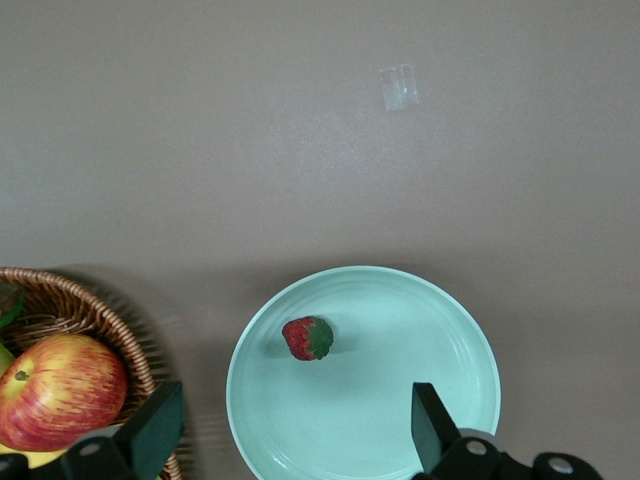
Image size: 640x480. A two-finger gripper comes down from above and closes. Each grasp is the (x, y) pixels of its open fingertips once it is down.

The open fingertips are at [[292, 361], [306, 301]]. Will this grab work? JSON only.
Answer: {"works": true}

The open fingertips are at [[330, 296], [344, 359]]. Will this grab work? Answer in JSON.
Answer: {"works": false, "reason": "slips"}

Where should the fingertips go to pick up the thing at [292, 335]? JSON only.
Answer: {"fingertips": [[303, 301], [314, 364]]}

